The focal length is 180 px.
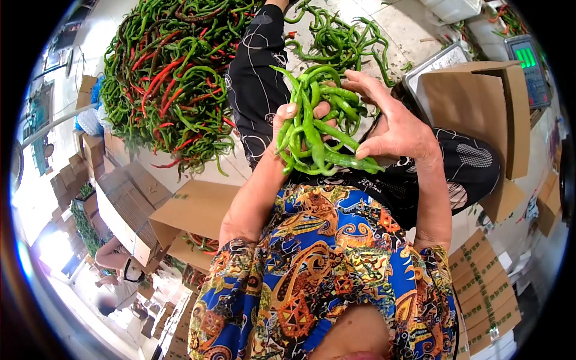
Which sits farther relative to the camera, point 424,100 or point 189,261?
point 189,261

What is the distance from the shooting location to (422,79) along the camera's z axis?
37.7 cm

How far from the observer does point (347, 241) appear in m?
0.228

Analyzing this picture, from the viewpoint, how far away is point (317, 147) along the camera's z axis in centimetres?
19.2

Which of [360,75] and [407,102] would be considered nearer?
[360,75]

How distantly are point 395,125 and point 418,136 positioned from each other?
0.034 meters

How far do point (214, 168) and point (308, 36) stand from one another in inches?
25.59

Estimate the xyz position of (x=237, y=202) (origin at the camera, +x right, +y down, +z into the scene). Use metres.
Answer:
(-0.109, 0.040, 0.346)

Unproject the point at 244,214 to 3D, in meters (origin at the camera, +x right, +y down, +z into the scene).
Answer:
(-0.094, 0.064, 0.342)

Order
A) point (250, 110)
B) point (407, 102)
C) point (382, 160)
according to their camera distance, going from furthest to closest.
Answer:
1. point (382, 160)
2. point (407, 102)
3. point (250, 110)

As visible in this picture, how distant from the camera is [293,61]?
1.693 feet

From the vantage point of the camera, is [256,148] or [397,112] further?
[256,148]

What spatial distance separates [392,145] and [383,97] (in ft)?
0.207

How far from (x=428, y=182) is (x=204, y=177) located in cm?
85.0

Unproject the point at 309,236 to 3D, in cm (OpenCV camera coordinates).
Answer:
(2.3, 8.0, 26.1)

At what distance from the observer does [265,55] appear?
316mm

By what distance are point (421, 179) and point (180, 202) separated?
2.636ft

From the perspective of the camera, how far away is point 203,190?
0.707 metres

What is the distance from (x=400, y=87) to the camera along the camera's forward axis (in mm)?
467

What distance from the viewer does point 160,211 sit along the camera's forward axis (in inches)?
24.72

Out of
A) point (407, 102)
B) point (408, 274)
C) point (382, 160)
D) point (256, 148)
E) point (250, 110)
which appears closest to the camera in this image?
point (408, 274)

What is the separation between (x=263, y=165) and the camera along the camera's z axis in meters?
0.344

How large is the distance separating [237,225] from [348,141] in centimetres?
25.5
